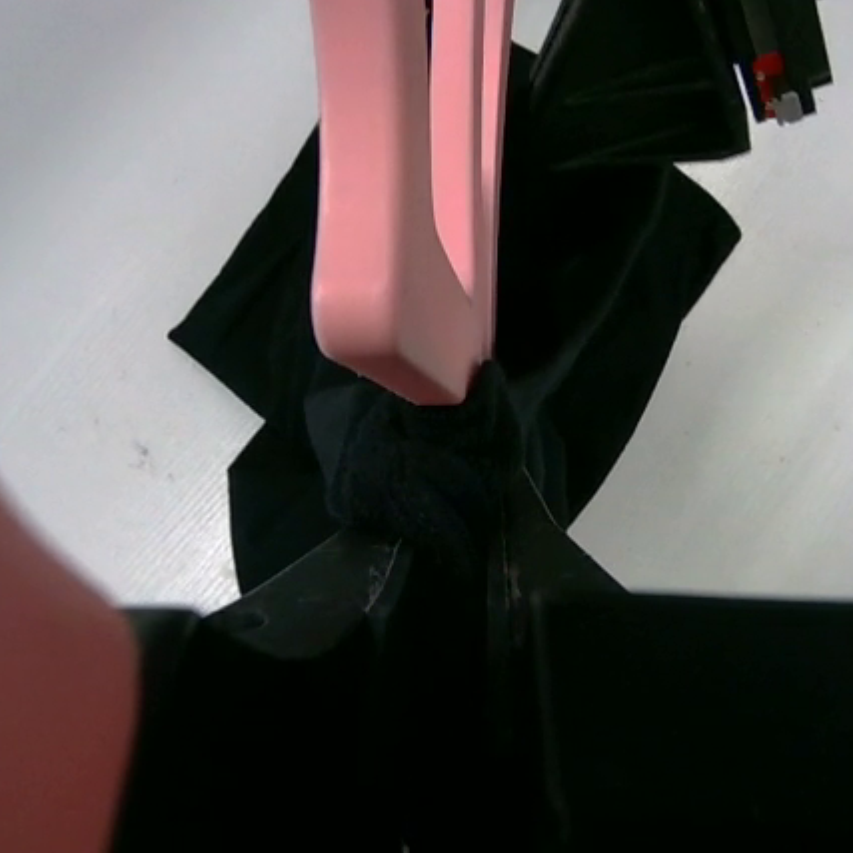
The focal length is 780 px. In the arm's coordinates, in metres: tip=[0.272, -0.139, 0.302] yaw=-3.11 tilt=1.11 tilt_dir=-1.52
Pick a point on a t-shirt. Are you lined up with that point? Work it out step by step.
T-shirt: at (428, 464)
Going straight down, the gripper lands at: (460, 474)
Gap right in the image ≈ -0.001 m
Gap up in the image ≈ -0.004 m
Image right, in the arm's axes = (cos(yaw), sin(yaw)) = (cos(-3.11), sin(-3.11)) = (-1.000, -0.032)
Image up, in the arm's axes = (-sin(yaw), cos(yaw)) = (0.032, -1.000)
Move = gap right * image right + gap up * image up = -0.001 * (-1.000, -0.032) + (-0.004) * (0.032, -1.000) = (0.001, 0.004) m
New position = tip + move = (0.272, -0.139) + (0.001, 0.004) = (0.273, -0.135) m
Length of the move = sqrt(0.001^2 + 0.004^2) = 0.004 m
Lined up (within 0.02 m)? 0.004 < 0.02, so yes
